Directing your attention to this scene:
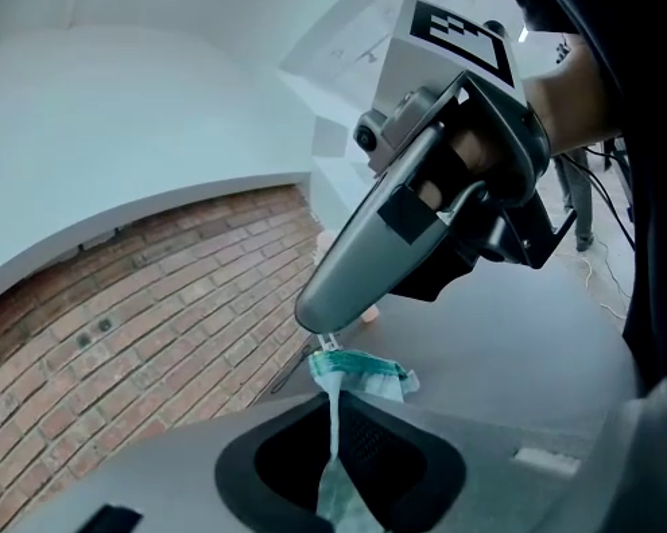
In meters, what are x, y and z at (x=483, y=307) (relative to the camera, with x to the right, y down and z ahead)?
(0.311, 0.079, 0.362)

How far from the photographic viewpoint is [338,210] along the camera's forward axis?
1.114 metres

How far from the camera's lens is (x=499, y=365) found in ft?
0.737

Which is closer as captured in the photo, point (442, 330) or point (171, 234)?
point (442, 330)

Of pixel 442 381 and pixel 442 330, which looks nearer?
pixel 442 381

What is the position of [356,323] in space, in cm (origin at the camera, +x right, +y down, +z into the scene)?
(7.7, 19.2, 66.3)

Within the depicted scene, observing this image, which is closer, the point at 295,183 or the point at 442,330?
the point at 442,330

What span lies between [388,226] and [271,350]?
0.706m

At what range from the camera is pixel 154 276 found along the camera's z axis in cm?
49.5

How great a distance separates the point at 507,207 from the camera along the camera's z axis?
8.3cm

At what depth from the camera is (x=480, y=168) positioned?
79 millimetres

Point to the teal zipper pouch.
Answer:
(355, 508)

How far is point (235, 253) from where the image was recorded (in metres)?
0.727

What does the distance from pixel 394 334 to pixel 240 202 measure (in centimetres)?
80.4

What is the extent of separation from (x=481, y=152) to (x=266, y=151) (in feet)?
3.305

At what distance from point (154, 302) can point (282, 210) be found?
2.309 ft

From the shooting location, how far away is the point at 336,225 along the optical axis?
1157 millimetres

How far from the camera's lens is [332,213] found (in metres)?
1.138
